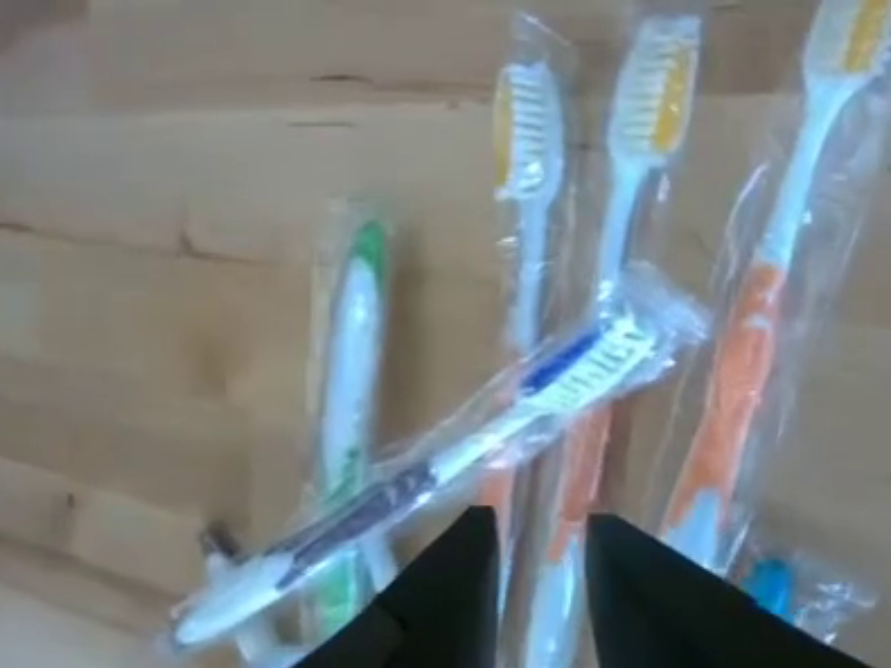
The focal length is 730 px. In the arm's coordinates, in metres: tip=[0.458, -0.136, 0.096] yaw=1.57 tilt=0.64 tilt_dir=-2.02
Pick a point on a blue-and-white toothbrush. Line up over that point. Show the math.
Blue-and-white toothbrush: pixel (461, 456)
Going straight down, the gripper lands at: (704, 469)
Gap right in the image ~ -0.067 m
Gap up in the image ~ -0.001 m
Image right, in the arm's axes = (cos(yaw), sin(yaw)) = (cos(1.57), sin(1.57)) = (0.001, 1.000)
Image up, in the arm's axes = (-sin(yaw), cos(yaw)) = (-1.000, 0.001)
Move = gap right * image right + gap up * image up = -0.067 * (0.001, 1.000) + (-0.001) * (-1.000, 0.001) = (0.001, -0.067) m
Goal = tip + move = (0.458, -0.136) + (0.001, -0.067) = (0.459, -0.203) m
Distance to move = sqrt(0.001**2 + (-0.067)**2) = 0.067 m
Lined up already (within 0.02 m)? 0.067 >= 0.02, so no
